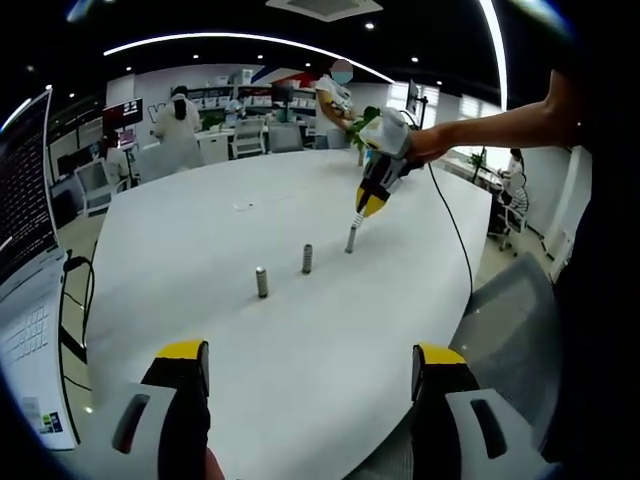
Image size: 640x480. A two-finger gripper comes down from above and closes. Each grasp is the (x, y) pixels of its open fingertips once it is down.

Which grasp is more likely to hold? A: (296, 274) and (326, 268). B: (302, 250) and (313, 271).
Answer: B

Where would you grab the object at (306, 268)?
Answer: [[292, 263], [320, 257]]

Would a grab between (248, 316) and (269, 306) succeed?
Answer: No

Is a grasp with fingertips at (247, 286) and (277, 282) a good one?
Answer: Yes

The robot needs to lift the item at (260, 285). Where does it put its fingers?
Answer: [[254, 292], [269, 277]]

